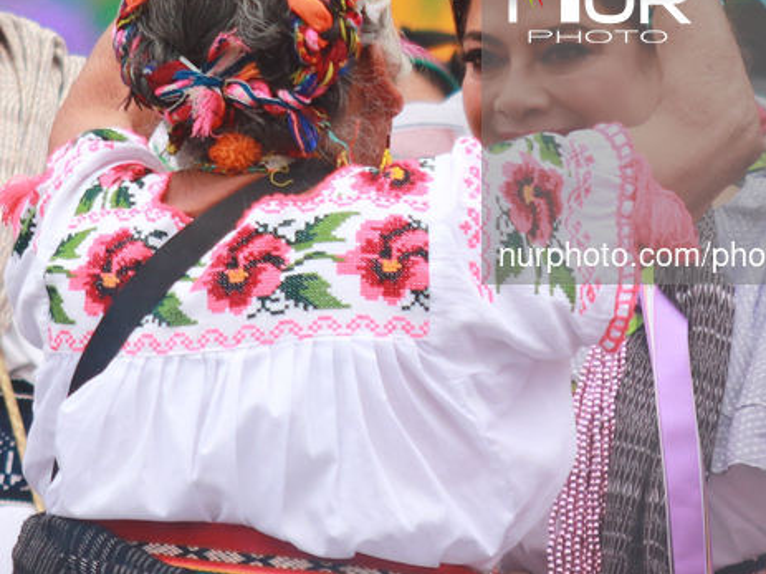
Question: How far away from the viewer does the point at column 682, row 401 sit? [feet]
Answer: 5.3 feet

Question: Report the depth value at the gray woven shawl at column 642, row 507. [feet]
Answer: 5.4 feet

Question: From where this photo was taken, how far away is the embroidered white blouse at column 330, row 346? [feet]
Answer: 4.6 feet

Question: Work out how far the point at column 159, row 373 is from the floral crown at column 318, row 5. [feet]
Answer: 0.9 feet

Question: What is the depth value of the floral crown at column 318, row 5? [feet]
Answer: 4.7 feet

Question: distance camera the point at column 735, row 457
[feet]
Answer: 5.2 feet

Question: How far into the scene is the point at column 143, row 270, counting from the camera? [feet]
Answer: 4.8 feet

